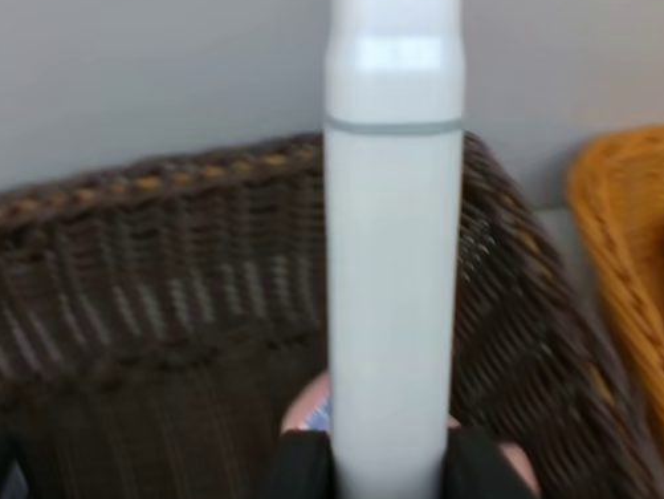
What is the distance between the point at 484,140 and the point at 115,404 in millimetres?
190

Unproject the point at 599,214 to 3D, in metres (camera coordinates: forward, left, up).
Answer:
(0.330, -0.111, 0.015)

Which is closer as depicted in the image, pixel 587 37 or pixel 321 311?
pixel 587 37

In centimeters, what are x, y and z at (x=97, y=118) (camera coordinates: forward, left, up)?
(32.6, 9.3, 5.2)

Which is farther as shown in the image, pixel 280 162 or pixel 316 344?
pixel 316 344

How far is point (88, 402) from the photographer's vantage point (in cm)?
33.8

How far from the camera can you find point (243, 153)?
0.301m

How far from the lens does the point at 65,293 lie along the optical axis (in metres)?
0.313

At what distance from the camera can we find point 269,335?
353 mm

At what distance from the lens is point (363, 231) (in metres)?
0.088

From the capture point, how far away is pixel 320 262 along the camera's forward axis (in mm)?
337

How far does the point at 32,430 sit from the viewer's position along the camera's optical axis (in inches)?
13.10

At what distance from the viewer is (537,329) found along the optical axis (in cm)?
28.7

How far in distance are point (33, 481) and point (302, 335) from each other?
0.121m

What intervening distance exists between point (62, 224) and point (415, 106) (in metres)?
0.232

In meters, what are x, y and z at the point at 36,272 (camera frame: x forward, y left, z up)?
(0.303, 0.109, -0.009)

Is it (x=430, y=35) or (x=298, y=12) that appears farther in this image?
(x=298, y=12)

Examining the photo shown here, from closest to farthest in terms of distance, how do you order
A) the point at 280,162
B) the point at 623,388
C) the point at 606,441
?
the point at 606,441, the point at 623,388, the point at 280,162

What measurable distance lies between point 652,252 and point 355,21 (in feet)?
1.085

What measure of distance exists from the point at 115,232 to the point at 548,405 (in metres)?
0.168

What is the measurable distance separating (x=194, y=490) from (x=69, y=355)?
0.075 meters

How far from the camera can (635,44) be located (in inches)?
12.54

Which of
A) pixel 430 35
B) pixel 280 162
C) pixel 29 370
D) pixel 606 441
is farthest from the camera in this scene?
pixel 29 370
